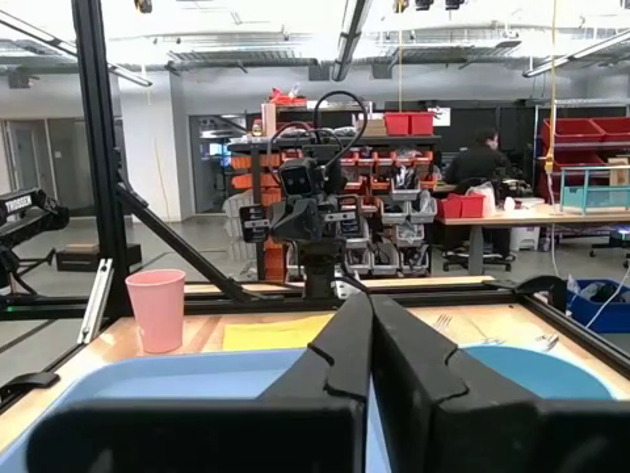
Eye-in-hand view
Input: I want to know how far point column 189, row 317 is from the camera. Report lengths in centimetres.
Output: roughly 76.8 cm
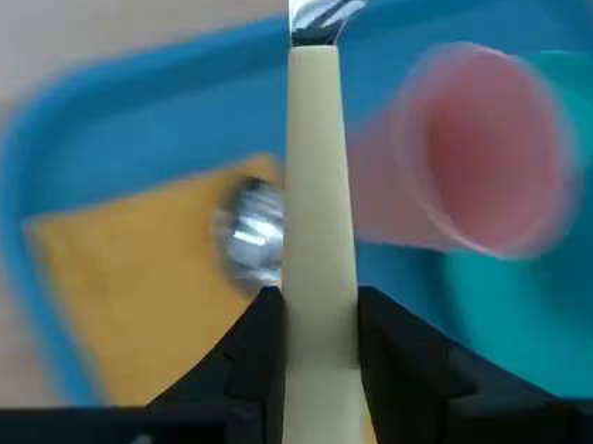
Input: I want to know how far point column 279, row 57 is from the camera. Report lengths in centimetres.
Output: roughly 25.4 cm
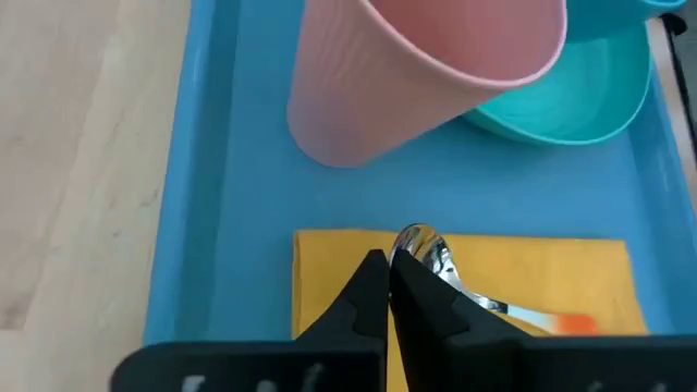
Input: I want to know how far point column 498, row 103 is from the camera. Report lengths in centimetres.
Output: roughly 22.7 cm
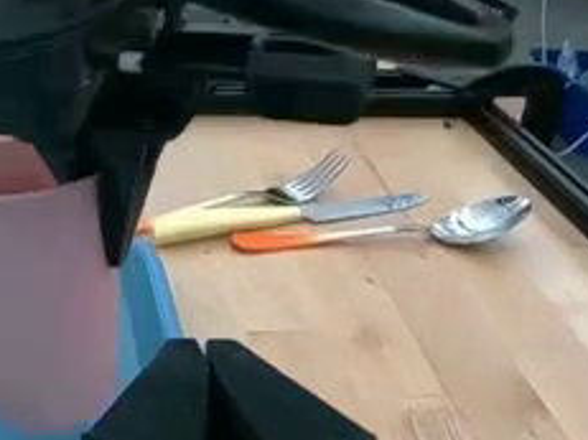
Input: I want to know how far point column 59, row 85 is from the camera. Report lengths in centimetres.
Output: roughly 21.2 cm
